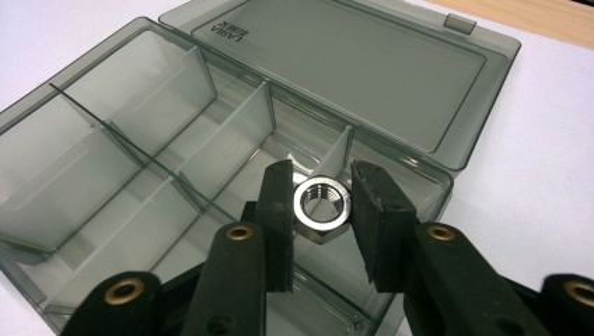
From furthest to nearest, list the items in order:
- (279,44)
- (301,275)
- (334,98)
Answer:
1. (279,44)
2. (334,98)
3. (301,275)

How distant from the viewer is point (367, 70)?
20.4cm

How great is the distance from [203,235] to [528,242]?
0.161 metres

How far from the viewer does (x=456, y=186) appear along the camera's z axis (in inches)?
6.43

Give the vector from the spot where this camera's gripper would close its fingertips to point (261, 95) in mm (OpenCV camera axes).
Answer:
(-26, -42, 39)

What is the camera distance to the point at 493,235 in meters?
0.151

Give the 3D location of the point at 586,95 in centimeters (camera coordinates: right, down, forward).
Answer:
(18.0, -4.5, 18.8)

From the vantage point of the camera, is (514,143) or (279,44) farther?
(279,44)

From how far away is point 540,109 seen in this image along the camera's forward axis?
0.186 meters

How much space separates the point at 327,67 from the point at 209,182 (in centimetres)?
11.3

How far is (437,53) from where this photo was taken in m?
0.208

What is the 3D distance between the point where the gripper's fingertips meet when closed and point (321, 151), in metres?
0.066

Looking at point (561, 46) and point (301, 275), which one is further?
point (561, 46)

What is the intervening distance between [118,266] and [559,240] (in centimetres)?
20.5

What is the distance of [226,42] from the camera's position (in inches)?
8.71

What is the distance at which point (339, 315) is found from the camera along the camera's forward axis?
135 millimetres

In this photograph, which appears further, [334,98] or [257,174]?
[334,98]

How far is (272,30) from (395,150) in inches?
5.84

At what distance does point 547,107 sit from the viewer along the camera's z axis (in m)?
0.186

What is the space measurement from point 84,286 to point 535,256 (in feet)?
0.648

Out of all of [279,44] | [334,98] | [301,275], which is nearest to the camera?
[301,275]

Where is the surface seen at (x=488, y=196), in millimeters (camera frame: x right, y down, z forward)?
(102, 16, 160)

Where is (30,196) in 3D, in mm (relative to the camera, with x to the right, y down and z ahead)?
(-116, 13, 131)

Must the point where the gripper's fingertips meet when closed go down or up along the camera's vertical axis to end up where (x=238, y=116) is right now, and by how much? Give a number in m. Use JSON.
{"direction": "up", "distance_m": 0.031}

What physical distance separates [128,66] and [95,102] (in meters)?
0.029

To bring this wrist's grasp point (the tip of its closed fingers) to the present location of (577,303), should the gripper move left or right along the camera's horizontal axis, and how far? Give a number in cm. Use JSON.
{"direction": "right", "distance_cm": 4.0}

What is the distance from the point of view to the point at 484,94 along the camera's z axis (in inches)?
7.41
